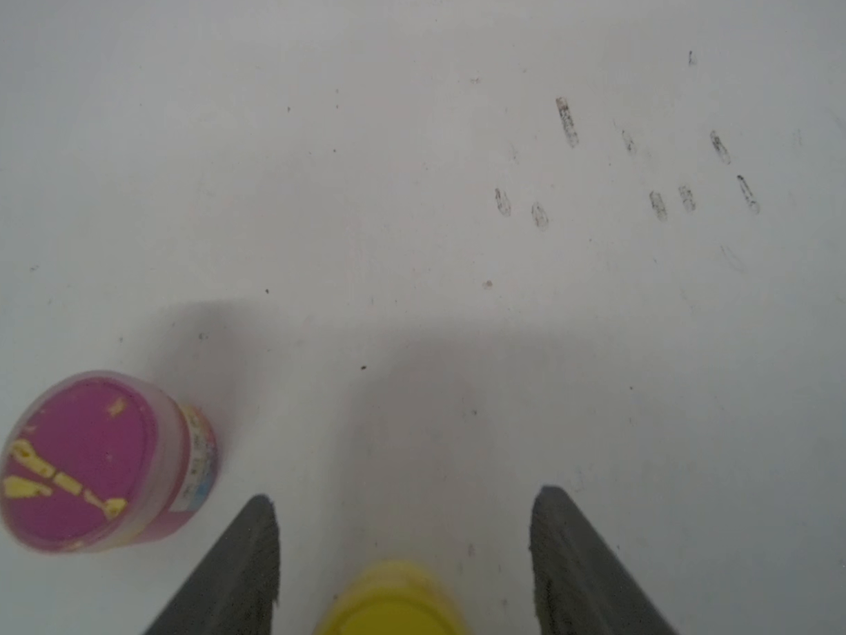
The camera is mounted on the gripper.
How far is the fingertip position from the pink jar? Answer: Roughly 6.1 centimetres
